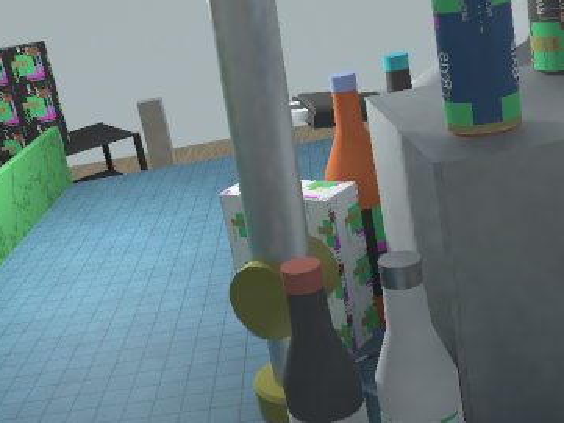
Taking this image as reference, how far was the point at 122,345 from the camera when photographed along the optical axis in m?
1.044

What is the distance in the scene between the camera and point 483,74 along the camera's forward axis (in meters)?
0.569

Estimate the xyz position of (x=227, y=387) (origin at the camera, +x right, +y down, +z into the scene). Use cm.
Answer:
(-6.1, 19.7, 90.2)

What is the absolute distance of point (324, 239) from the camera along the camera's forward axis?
0.889 metres

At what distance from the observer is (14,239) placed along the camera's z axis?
1522 mm

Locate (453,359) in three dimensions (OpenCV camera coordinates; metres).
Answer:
(0.127, 0.110, 0.613)

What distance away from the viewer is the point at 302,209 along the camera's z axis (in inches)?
30.21

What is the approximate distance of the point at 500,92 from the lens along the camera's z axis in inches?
22.64

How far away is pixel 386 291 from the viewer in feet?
1.895

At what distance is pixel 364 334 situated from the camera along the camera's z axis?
0.944 m

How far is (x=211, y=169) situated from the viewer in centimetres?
180.9
